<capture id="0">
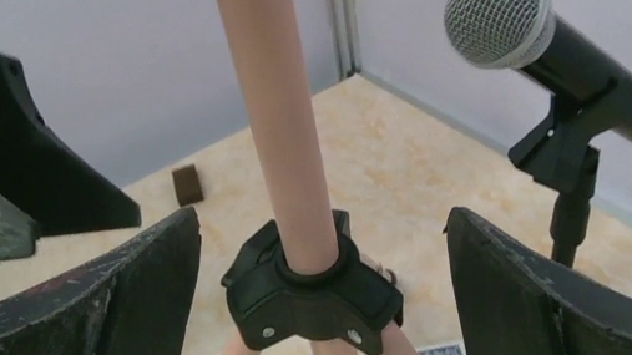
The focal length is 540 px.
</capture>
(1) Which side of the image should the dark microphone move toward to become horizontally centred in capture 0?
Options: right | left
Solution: left
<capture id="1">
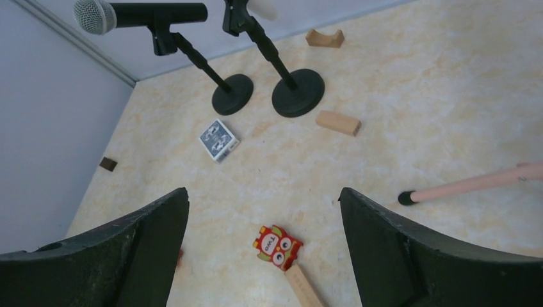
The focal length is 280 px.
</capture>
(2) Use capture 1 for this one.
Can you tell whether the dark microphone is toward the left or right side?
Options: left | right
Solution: left
